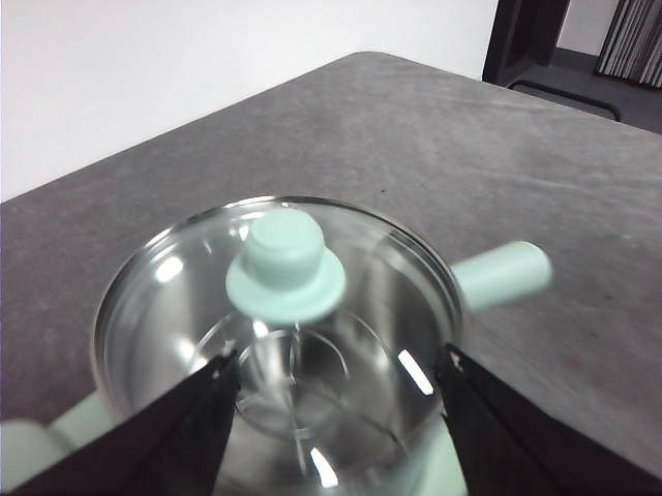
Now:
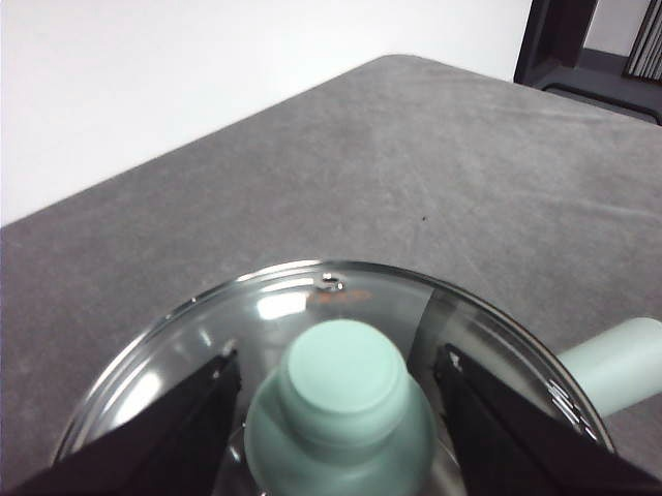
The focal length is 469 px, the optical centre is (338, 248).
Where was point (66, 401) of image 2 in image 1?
[81, 328]
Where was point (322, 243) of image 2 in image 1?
hidden
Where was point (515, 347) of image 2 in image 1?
[414, 247]
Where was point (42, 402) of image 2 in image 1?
[61, 330]
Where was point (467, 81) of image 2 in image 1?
[429, 75]
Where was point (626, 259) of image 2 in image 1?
[549, 222]
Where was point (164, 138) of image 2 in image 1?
[156, 123]
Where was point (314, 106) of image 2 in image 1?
[291, 97]
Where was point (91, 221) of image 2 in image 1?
[93, 192]
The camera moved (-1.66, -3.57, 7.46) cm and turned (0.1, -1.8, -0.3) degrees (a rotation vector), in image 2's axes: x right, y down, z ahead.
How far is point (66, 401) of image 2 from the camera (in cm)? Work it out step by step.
In image 1: (81, 328)
Lens distortion: small
Without the rotation = (81, 328) rotated by (-0.1, 1.8, 0.3) degrees = (99, 326)
Disparity in y = 326 - 401 = -75 px
Pixels from centre = 326 - 248 = 78 px
Depth = (focal length × move down - pixels from centre × move ahead) / disparity = (469 × (-3.57) - 78 × 7.46) / (-75) = (-1674.33 - 581.88) / (-75) = -2256.21 / (-75) = 30.1 cm
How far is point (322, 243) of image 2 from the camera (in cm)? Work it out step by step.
In image 1: hidden, so can't triangulate
Depth ≈ 43.1 cm
